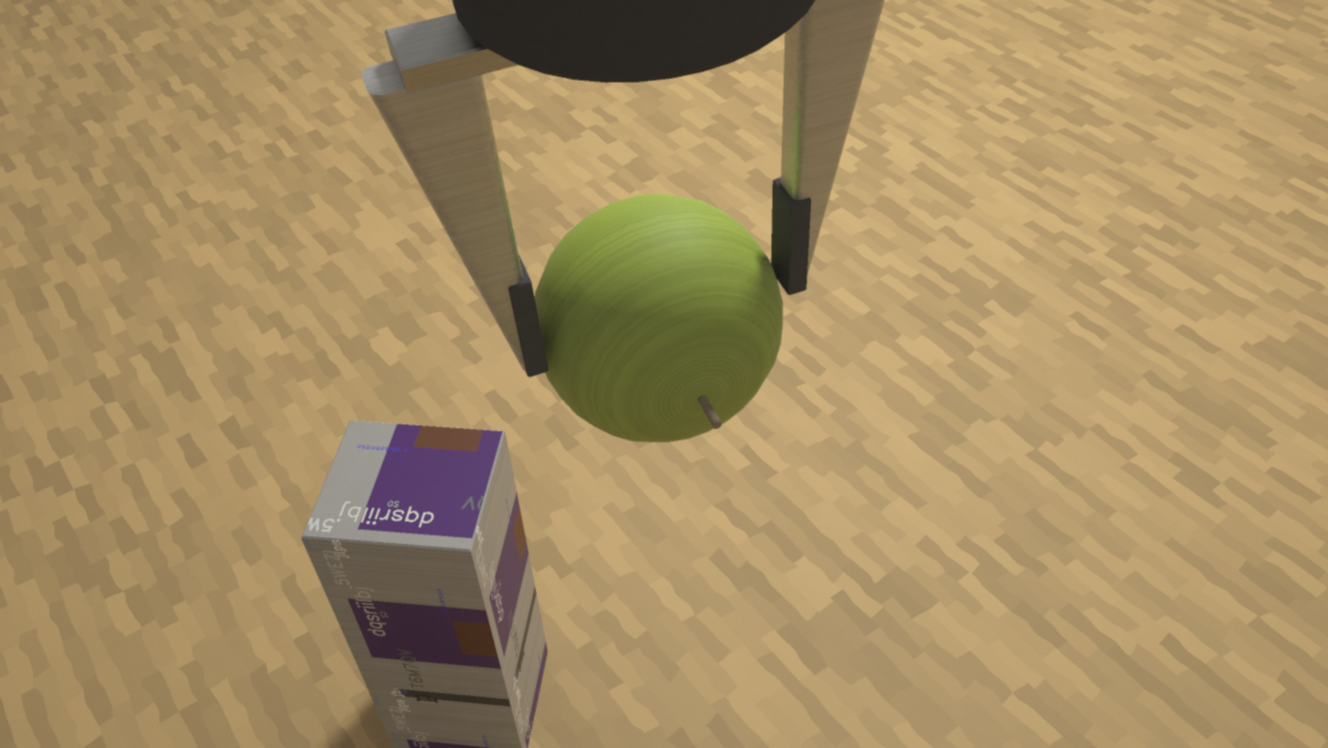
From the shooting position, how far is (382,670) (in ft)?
1.709

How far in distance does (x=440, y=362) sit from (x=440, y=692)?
30.5 centimetres

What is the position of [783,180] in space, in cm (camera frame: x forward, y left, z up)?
(28.5, -3.1, 5.0)

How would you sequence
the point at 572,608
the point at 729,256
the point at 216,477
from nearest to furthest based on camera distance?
1. the point at 729,256
2. the point at 572,608
3. the point at 216,477

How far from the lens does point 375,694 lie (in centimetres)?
53.9

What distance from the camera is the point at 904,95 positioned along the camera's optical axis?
1010mm

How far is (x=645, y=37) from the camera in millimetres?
197

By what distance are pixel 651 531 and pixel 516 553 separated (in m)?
0.166

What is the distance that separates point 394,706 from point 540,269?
1.293 feet

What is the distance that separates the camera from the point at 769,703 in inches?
23.45

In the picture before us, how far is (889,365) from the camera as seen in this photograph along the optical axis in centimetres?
77.0

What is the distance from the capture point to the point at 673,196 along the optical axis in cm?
29.5

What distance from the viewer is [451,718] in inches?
21.61

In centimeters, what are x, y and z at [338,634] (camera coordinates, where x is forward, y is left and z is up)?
(63.2, 18.7, -14.9)

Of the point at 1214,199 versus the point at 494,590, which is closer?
the point at 494,590

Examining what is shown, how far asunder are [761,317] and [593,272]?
45 millimetres

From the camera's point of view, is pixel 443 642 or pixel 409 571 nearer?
pixel 409 571
